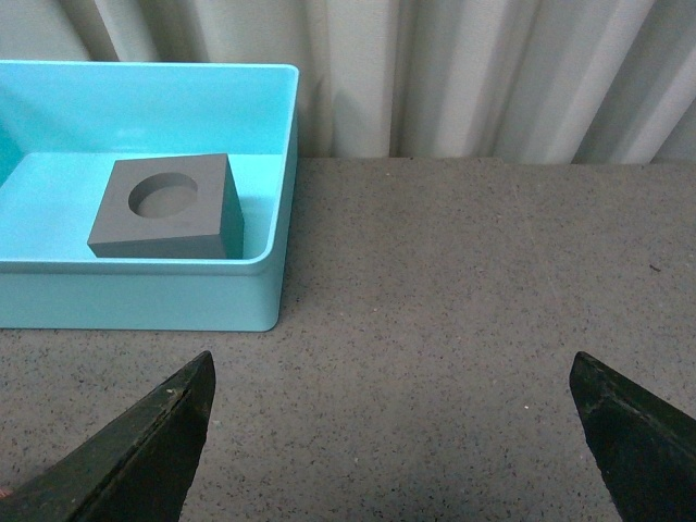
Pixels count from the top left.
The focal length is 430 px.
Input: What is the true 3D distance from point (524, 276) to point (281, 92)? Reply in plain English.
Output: The distance is about 28.8cm.
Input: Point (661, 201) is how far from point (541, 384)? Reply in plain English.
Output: Around 27.3cm, point to point.
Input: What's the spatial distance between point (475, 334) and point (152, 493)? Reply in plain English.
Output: Just about 30.2cm.
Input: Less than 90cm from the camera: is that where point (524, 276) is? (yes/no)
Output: yes
